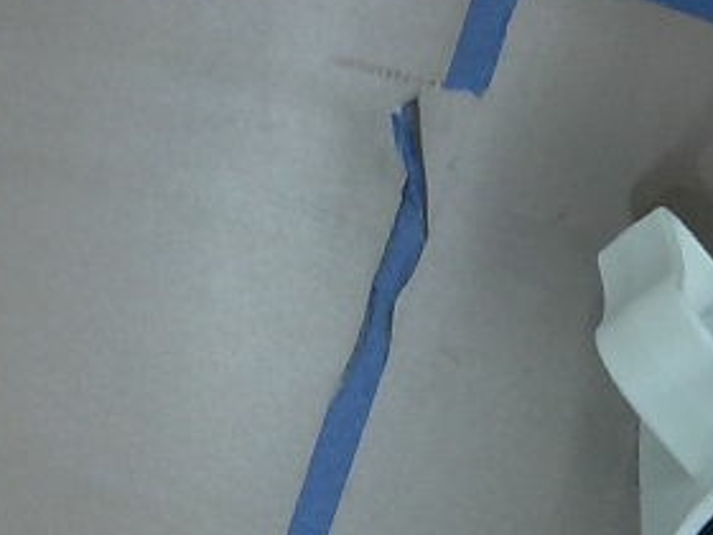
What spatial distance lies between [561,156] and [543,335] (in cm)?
4.3

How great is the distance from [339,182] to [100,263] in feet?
0.207

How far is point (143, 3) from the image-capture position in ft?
0.898

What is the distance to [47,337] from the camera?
0.997ft

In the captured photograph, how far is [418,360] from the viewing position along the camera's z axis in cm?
28.6

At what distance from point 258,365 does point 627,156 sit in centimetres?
10.3

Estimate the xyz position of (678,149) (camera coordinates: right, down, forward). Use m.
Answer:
(0.072, -0.027, 0.258)

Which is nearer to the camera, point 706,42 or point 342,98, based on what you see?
point 706,42

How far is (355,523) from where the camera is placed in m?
0.302

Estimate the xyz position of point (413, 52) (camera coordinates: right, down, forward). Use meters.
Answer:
(0.013, -0.048, 0.264)

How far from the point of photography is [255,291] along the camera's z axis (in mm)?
289

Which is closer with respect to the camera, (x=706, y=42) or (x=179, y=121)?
(x=706, y=42)

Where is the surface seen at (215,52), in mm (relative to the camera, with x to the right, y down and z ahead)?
(-32, -49, 274)

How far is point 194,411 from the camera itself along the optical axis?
0.302 meters

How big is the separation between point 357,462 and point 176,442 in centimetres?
4.6

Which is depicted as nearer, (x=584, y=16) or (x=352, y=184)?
(x=584, y=16)

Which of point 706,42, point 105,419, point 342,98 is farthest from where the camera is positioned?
point 105,419

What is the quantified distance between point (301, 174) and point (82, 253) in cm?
5.8

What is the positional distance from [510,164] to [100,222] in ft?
0.326

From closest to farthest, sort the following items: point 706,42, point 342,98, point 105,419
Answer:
point 706,42
point 342,98
point 105,419

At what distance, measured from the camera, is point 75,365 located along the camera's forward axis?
0.999 feet

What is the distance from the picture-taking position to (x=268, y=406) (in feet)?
0.975

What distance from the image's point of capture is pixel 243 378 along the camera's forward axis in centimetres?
29.7
